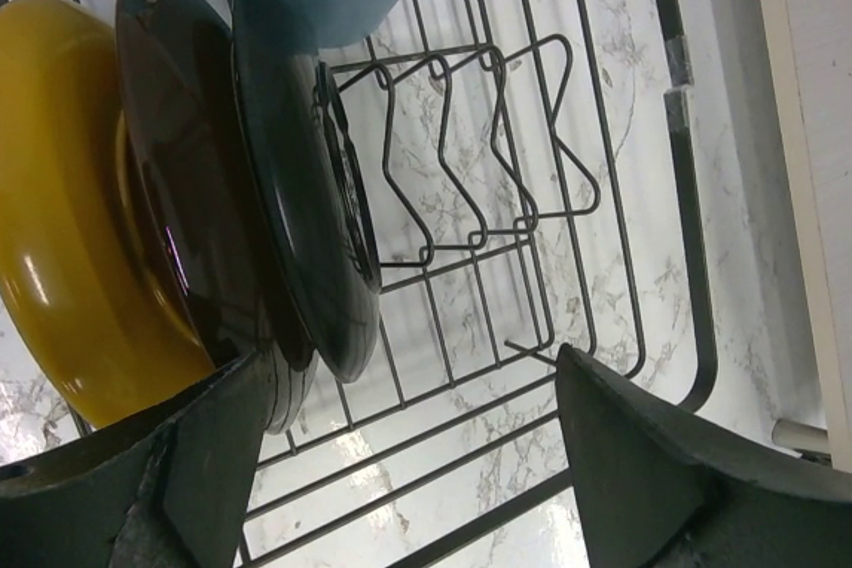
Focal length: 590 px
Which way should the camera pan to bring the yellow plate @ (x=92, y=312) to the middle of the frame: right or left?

Left

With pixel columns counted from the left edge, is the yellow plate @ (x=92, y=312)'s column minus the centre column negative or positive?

Negative

